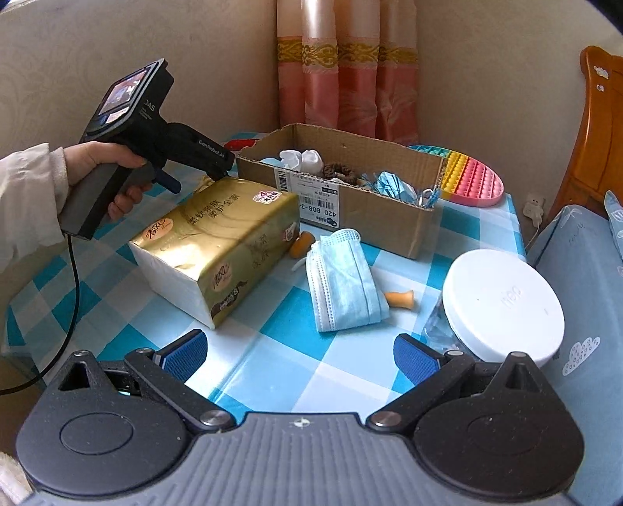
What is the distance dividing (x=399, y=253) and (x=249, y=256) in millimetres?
155

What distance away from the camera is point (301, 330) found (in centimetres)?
23.0

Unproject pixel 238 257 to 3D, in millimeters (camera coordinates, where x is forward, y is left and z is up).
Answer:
(221, 50, 8)

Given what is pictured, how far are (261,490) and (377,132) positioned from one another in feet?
2.766

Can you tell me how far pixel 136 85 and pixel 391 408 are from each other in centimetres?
30.9

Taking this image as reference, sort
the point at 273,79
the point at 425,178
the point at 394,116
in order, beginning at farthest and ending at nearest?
1. the point at 394,116
2. the point at 273,79
3. the point at 425,178

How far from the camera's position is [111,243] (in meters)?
0.320

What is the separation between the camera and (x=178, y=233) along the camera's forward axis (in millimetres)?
223

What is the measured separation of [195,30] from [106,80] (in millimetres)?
198

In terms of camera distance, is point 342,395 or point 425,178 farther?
point 425,178

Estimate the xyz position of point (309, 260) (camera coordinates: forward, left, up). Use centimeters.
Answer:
(24.5, -0.6, 0.6)

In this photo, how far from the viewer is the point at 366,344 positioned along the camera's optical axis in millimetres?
219

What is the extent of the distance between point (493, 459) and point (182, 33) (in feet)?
1.929

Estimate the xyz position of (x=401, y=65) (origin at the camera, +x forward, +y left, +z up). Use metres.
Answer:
(0.727, -0.317, 0.649)

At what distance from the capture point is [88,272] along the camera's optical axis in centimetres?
28.1

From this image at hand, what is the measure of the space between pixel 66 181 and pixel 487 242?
0.456 m

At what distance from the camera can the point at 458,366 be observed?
7.9cm

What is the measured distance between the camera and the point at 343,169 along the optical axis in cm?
37.9

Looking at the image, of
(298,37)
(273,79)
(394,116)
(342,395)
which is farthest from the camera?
(394,116)

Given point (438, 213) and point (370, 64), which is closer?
point (438, 213)

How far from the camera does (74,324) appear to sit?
0.224 meters

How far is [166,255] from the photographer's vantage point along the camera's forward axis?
205 millimetres

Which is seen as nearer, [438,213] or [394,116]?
[438,213]
